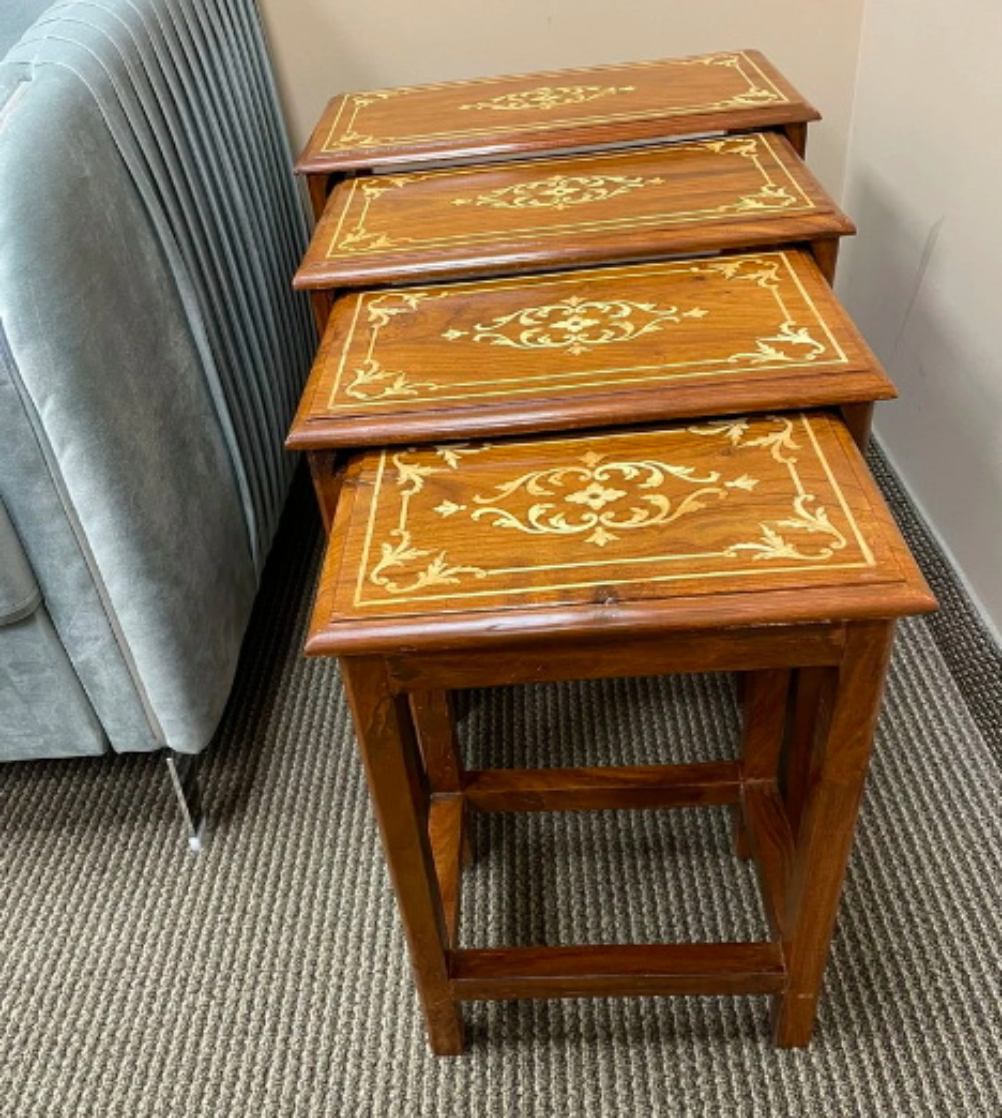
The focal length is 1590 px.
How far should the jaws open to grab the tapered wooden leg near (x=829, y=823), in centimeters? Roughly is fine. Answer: 3
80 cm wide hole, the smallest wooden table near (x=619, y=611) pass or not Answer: yes
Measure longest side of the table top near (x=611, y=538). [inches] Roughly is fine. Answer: 15
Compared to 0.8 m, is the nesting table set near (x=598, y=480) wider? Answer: no
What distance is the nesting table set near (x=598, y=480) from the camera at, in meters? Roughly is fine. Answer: 1.10
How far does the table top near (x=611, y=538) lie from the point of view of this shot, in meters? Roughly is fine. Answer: 1.05
